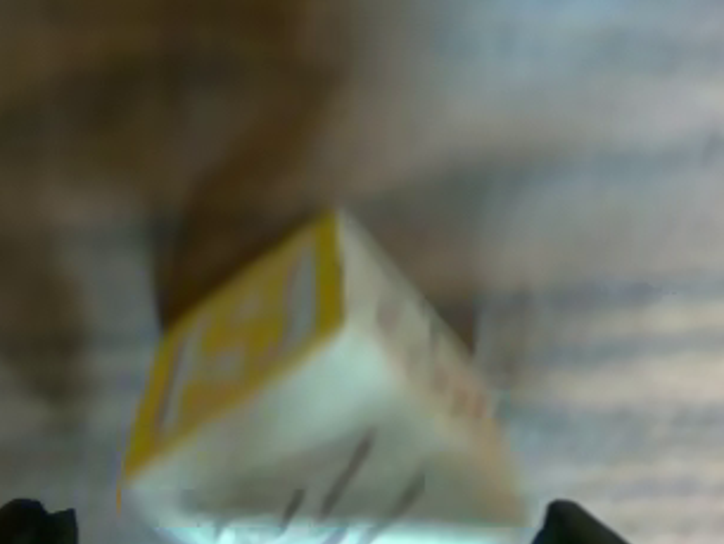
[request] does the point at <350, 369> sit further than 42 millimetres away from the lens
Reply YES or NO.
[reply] YES.
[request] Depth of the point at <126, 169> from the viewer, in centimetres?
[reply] 9.1
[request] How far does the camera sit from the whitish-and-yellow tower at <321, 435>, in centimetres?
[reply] 7.2
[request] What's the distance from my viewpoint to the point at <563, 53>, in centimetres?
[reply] 9.0
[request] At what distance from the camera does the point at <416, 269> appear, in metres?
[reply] 0.100
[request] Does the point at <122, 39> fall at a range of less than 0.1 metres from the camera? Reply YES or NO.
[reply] YES.
